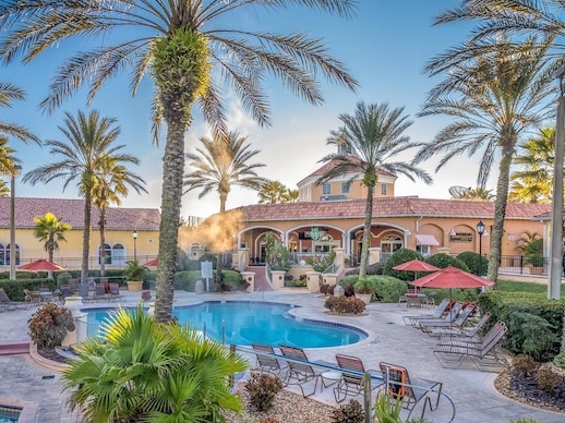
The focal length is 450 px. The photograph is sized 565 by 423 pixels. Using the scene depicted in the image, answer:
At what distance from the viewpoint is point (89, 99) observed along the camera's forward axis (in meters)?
13.2

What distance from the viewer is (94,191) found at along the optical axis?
30.4m

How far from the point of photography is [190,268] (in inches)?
1238

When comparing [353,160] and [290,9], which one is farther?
[353,160]

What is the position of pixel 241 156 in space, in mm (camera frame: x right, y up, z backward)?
(-3101, 4170, -33851)

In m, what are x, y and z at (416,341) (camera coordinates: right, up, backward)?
(4.11, -4.01, -14.06)

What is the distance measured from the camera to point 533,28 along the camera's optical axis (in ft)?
36.7

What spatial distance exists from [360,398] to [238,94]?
937 cm

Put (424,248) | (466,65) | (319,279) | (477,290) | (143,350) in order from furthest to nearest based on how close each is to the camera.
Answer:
(424,248), (319,279), (477,290), (466,65), (143,350)

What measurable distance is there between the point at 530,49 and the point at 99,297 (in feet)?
73.0

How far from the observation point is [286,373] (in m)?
9.77

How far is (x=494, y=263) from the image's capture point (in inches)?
728

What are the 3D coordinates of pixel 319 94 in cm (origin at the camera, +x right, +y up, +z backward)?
(101, 324, -1243)

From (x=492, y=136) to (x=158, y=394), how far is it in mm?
18612

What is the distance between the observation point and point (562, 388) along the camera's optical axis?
8.61 m

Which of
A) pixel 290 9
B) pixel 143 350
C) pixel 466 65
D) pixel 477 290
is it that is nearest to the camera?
pixel 143 350

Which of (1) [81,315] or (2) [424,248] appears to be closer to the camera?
(1) [81,315]

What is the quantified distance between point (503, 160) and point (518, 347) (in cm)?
908

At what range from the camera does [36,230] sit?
3011 centimetres

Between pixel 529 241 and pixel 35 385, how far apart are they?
3489cm

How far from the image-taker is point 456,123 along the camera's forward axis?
20368 millimetres

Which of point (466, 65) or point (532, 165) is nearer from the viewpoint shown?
point (466, 65)

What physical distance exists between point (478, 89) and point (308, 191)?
29.1 meters
